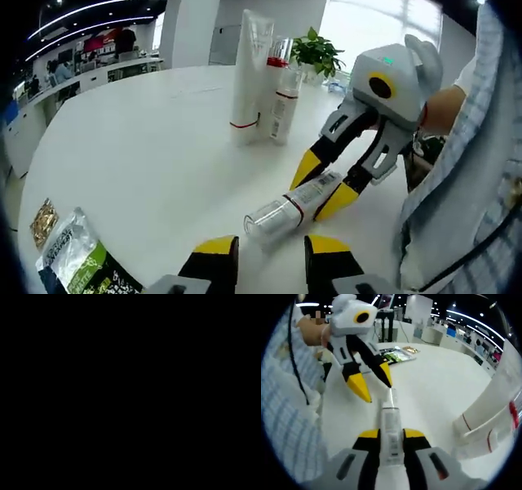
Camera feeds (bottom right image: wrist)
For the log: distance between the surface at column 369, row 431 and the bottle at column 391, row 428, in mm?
29 millimetres.
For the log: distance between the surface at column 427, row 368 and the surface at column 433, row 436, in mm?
218 millimetres.
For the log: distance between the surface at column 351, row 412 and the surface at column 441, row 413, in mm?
184 millimetres.
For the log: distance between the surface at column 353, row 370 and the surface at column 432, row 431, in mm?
168 millimetres.
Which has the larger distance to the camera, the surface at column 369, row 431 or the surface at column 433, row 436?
The surface at column 433, row 436.
